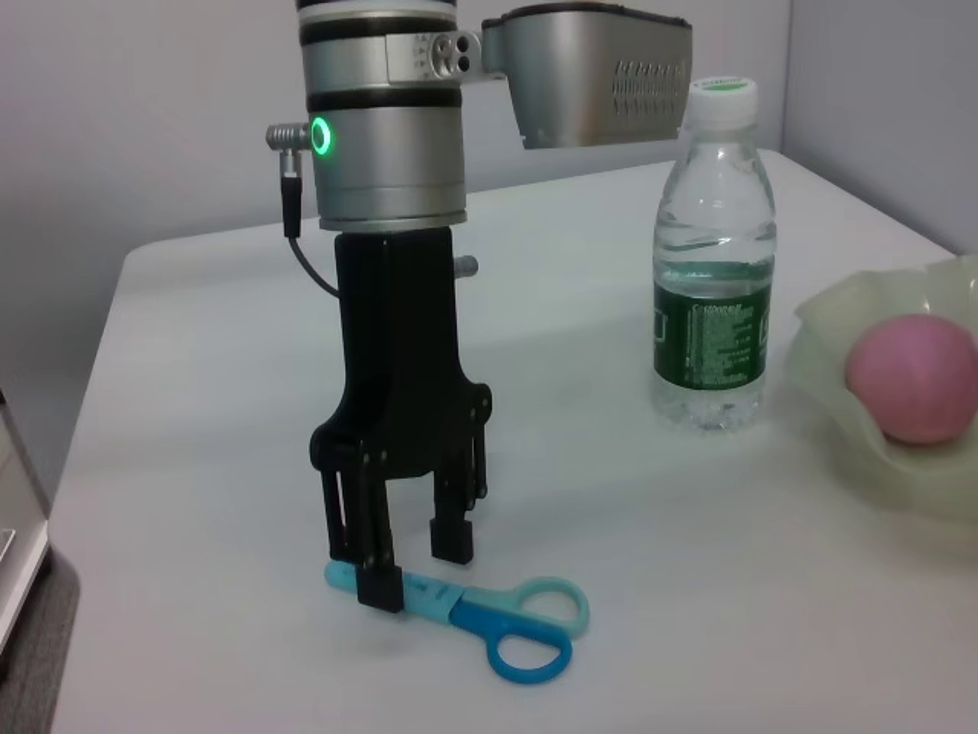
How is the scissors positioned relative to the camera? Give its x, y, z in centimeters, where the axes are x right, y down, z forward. (-0.2, 10.5, 39.6)
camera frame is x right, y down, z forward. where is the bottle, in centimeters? (10.4, -7.1, 44.9)
